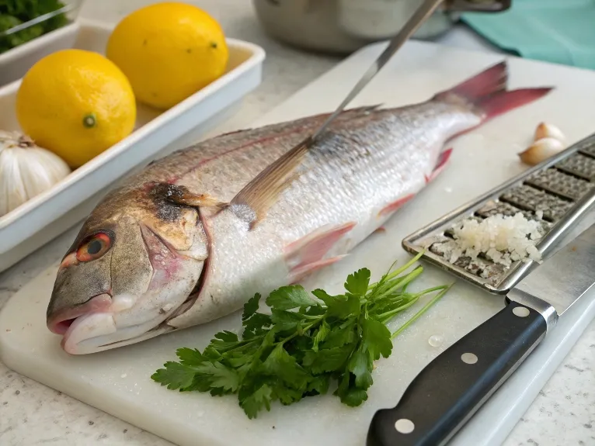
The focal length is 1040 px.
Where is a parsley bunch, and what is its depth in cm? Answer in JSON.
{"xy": [303, 343], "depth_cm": 49.0}
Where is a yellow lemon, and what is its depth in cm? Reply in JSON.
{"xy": [75, 104], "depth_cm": 58.5}
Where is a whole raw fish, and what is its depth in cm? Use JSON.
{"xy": [252, 214], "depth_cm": 53.3}
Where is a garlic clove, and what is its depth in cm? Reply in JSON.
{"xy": [541, 150], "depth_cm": 64.5}
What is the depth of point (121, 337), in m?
0.49
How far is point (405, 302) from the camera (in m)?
0.53
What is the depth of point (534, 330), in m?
0.49
